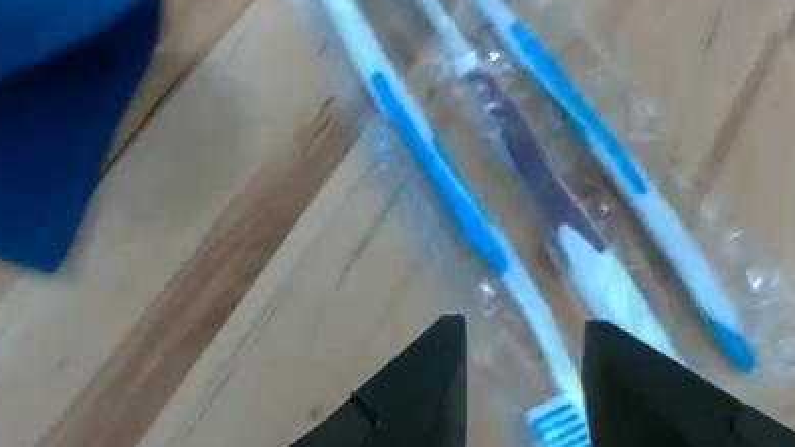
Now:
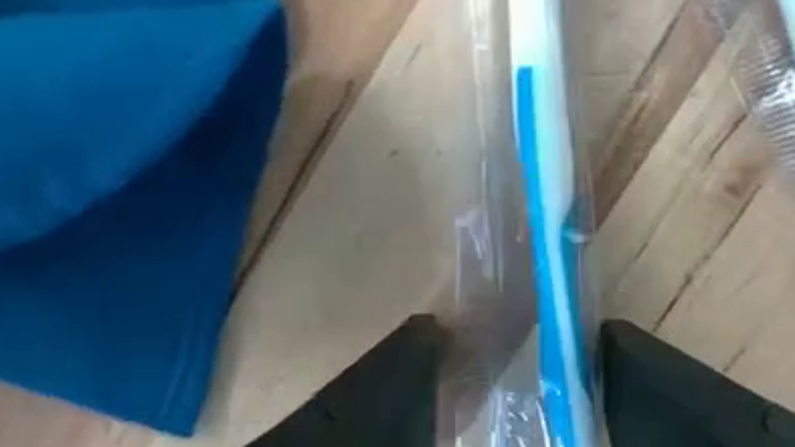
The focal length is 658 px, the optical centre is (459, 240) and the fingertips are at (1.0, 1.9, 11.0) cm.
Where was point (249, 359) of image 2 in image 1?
[102, 226]
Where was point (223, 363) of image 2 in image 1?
[86, 223]
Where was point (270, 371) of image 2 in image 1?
[118, 233]
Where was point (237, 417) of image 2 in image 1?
[94, 262]
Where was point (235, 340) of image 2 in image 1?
[96, 210]
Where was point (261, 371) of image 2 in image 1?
[111, 233]
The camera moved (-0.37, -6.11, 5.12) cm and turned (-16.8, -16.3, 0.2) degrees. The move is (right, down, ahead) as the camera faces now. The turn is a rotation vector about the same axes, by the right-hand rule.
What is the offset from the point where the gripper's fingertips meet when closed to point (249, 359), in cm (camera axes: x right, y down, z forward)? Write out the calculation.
Same point in image 1: (102, 226)
Lens distortion: small
With the camera's turn undone = (102, 226) rotated by (16.8, 16.3, -0.2) degrees = (307, 38)
Shift in y = 38 - 359 = -321 px
Pixels from centre = 38 - 240 = -202 px
Depth = (focal length × move down - pixels from centre × move ahead) / shift = (658 × (-6.11) - (-202) × 5.12) / (-321) = (-4020.38 - (-1034.24)) / (-321) = -2986.14 / (-321) = 9.3 cm
Right of the camera = (x - centre x) × depth / focal length = (249 - 459) × 9.3 / 658 = -3.0 cm
Down from the camera = (y - centre y) × depth / focal length = (359 - 240) × 9.3 / 658 = 1.7 cm
Offset = (right, down, depth) - fingertips = (-3.0, 1.7, 9.3) - (1.0, 1.9, 11.0) = (-4.0, -0.2, -1.7) cm
Between the fingers? maybe
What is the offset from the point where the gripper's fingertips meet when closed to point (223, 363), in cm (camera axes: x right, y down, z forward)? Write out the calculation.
Same point in image 1: (86, 223)
Lens distortion: small
With the camera's turn undone = (86, 223) rotated by (16.8, 16.3, -0.2) degrees = (293, 36)
Shift in y = 36 - 363 = -327 px
Pixels from centre = 36 - 240 = -204 px
Depth = (focal length × move down - pixels from centre × move ahead) / shift = (658 × (-6.11) - (-204) × 5.12) / (-327) = (-4020.38 - (-1044.48)) / (-327) = -2975.9 / (-327) = 9.1 cm
Right of the camera = (x - centre x) × depth / focal length = (223 - 459) × 9.1 / 658 = -3.3 cm
Down from the camera = (y - centre y) × depth / focal length = (363 - 240) × 9.1 / 658 = 1.7 cm
Offset = (right, down, depth) - fingertips = (-3.3, 1.7, 9.1) - (1.0, 1.9, 11.0) = (-4.3, -0.2, -1.9) cm
Between the fingers? maybe
